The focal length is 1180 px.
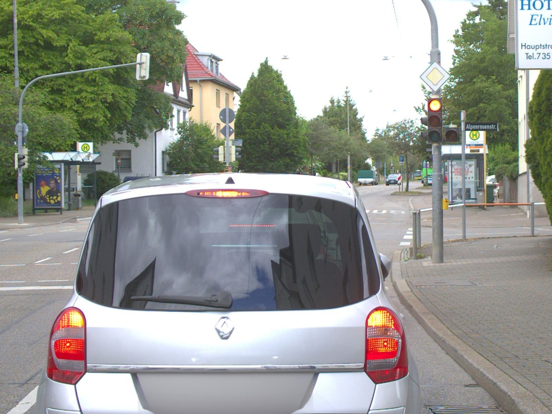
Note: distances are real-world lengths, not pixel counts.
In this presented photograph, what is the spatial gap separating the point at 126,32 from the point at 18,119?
46.4 feet

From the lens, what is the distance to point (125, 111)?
2638 inches

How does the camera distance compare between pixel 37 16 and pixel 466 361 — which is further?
pixel 37 16

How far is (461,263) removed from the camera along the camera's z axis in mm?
21327

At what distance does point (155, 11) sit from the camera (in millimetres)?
67409

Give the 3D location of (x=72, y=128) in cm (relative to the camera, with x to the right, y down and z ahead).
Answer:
(-903, -345, 5268)

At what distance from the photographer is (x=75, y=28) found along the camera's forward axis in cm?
6331

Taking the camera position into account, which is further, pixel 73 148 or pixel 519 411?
pixel 73 148

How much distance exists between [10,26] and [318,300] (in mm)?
60690

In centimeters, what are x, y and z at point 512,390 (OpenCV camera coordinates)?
(166, 128, 827)

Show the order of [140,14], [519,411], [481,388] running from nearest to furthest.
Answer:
1. [519,411]
2. [481,388]
3. [140,14]

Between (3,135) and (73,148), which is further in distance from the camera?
(73,148)

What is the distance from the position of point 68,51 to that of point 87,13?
229cm

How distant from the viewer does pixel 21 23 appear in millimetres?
64746

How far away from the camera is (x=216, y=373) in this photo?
4702 mm

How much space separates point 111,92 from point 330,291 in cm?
5816

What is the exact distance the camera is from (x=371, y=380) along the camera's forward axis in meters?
4.81

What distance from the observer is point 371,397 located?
480 cm

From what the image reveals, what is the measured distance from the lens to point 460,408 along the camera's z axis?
8.06 meters

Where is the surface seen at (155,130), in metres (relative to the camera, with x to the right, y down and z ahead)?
(-7.01, -4.43, 68.93)

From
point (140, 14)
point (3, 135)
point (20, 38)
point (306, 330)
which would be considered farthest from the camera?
point (140, 14)

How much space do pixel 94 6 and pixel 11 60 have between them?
7.62 m

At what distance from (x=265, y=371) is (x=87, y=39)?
60.9 m
